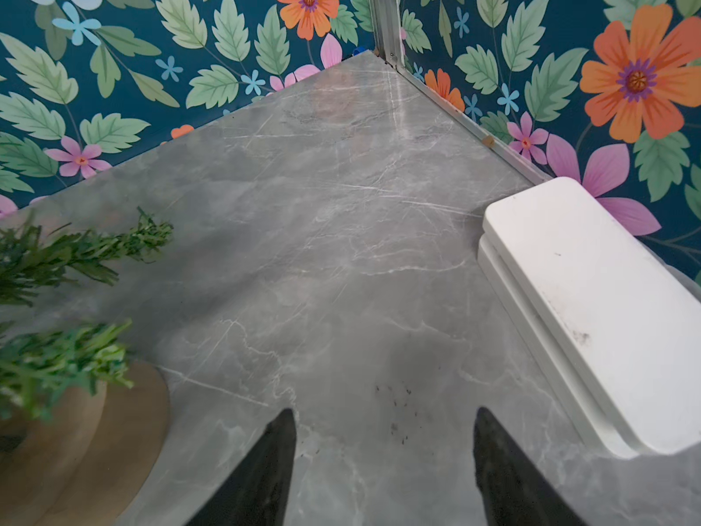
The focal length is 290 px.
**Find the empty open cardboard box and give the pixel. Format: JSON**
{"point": null}

